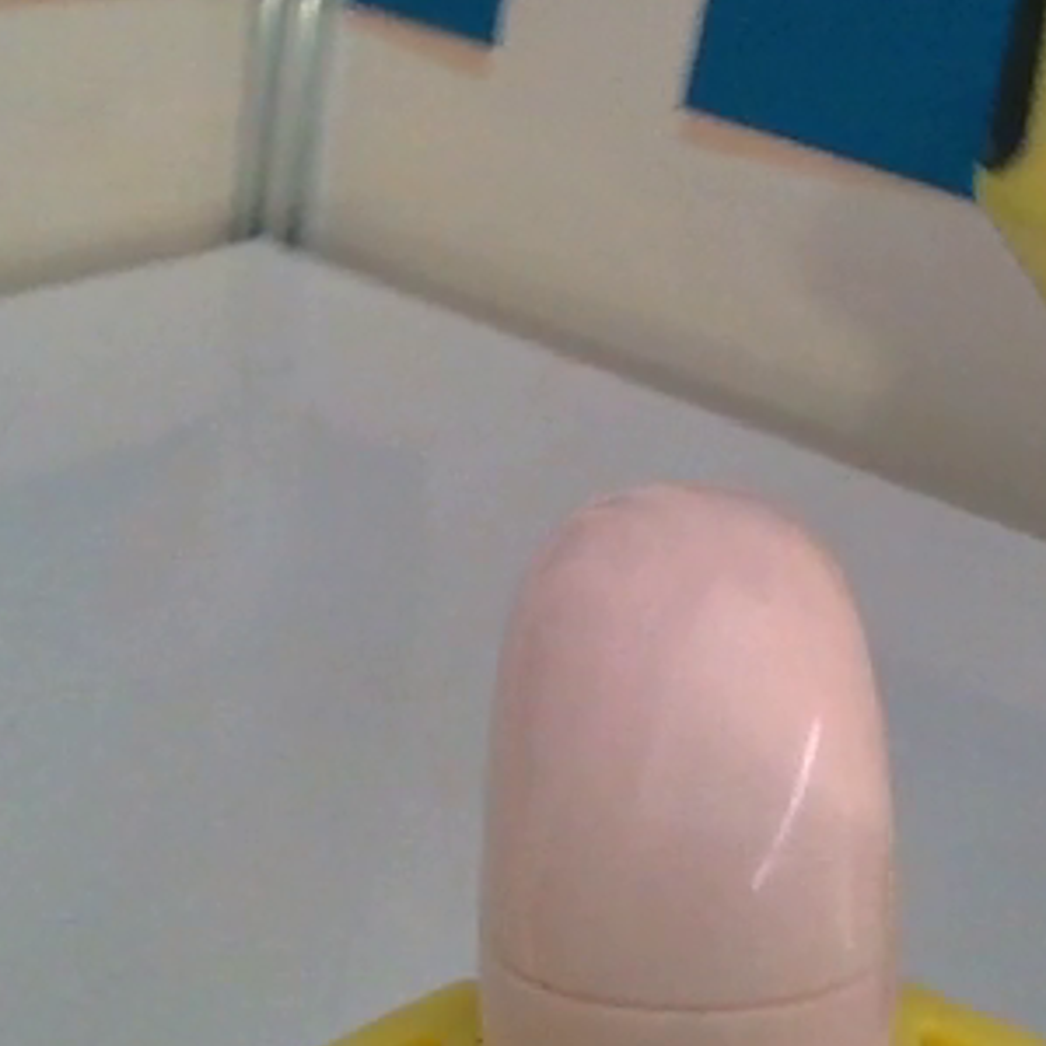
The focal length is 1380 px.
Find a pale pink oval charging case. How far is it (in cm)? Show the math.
Location: (683, 914)
Edge pixels: (481, 932), (893, 932)
Apparent size = 893 - 481 = 412 px
Actual size ~ 1.9 cm
Distance = focal length * actual size / apparent size = 1380 * 1.9 / 412 = 6.4 cm
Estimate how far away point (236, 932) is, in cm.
32.4
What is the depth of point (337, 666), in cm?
42.7
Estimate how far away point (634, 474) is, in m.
0.602
